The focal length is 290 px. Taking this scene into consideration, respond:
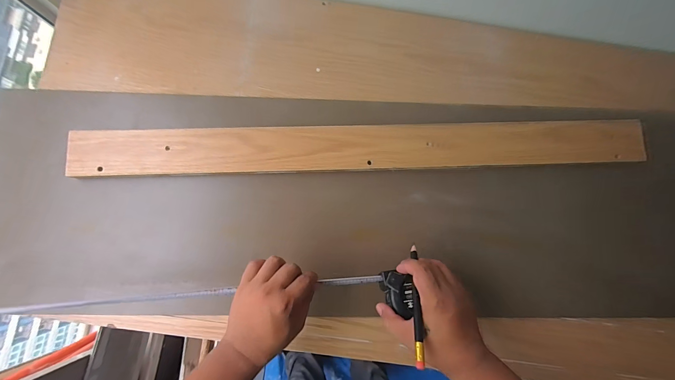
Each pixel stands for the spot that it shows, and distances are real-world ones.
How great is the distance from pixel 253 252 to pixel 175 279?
12.8 cm

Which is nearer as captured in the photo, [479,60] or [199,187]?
[199,187]

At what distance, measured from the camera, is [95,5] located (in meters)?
0.515

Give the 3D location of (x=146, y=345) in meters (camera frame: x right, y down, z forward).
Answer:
(-0.548, 0.448, 0.829)

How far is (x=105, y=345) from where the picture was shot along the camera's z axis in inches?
27.16

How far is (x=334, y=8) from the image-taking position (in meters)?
0.523

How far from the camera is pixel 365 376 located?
0.890 metres

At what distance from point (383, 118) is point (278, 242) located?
0.295 m

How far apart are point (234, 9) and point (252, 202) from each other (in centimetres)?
34.5

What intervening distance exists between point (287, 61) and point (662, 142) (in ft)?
2.917

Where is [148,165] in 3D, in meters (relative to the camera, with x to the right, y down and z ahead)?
(-0.302, -0.039, 0.460)

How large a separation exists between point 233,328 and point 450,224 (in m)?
0.362

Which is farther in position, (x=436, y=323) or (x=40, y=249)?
(x=40, y=249)

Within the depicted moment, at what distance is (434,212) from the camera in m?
0.489

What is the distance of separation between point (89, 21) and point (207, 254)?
0.465m

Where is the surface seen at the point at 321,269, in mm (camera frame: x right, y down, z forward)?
(-28, 141, 514)

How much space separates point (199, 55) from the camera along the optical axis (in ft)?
1.676

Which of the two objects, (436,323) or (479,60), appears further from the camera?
(479,60)

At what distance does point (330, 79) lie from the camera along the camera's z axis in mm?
510

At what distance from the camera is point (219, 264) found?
49.1 cm

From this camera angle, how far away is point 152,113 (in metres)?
0.472
